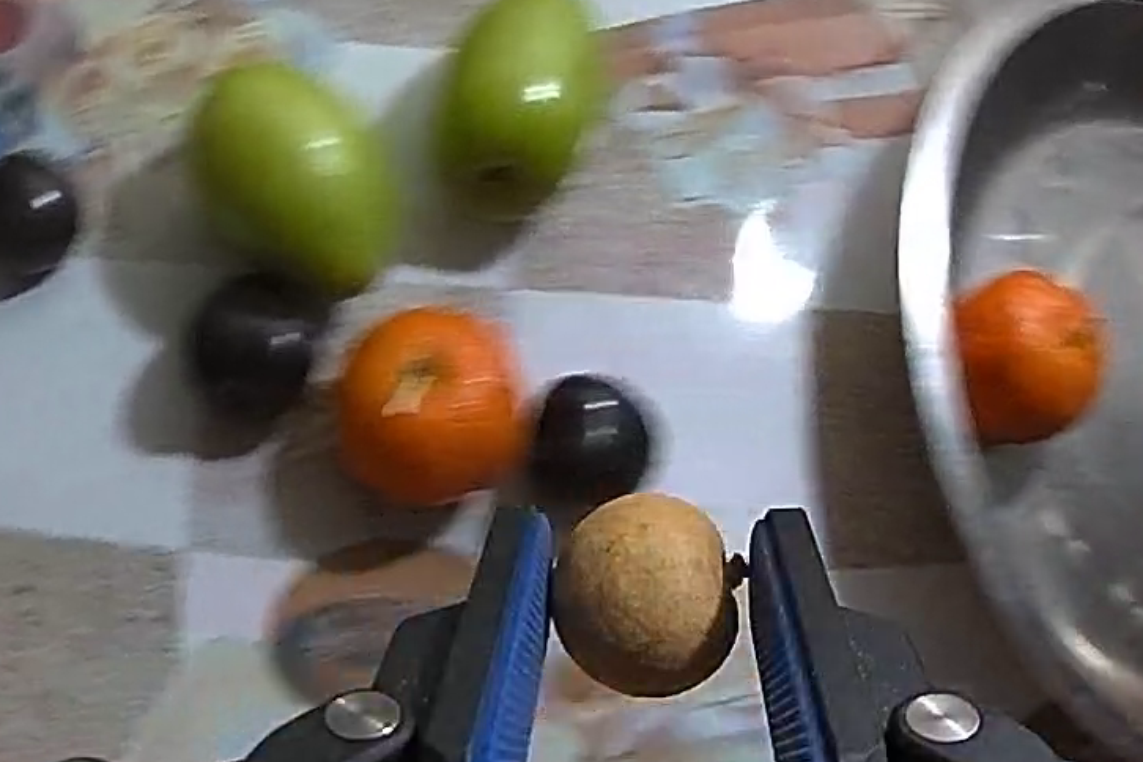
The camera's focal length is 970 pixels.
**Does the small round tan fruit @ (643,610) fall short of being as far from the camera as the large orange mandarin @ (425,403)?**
Yes.

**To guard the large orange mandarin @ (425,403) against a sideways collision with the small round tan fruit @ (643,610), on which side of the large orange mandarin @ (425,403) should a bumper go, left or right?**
Right.

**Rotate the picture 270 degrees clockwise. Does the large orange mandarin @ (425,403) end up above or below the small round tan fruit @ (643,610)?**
Below.

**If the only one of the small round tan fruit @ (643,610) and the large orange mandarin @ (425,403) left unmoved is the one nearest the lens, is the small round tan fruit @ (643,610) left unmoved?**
Yes.

